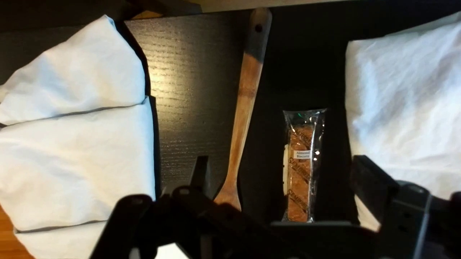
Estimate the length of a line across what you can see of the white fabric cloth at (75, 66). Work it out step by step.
True size ≈ 12.6 cm
Endpoints: (10, 77), (137, 57)
Size in the image = √((137 − 10)² + (77 − 57)²) = 129 px
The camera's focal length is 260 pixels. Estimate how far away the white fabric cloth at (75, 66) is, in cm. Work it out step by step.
Depth = focal length × true size ÷ size in the image = 260 × 12.6 ÷ 129 = 25.4 cm
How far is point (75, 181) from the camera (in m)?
0.321
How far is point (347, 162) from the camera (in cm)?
32.0
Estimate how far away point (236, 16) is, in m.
0.273
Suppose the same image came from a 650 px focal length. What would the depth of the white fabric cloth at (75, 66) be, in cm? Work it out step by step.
Depth = focal length × true size ÷ size in the image = 650 × 12.6 ÷ 129 = 63.5 cm
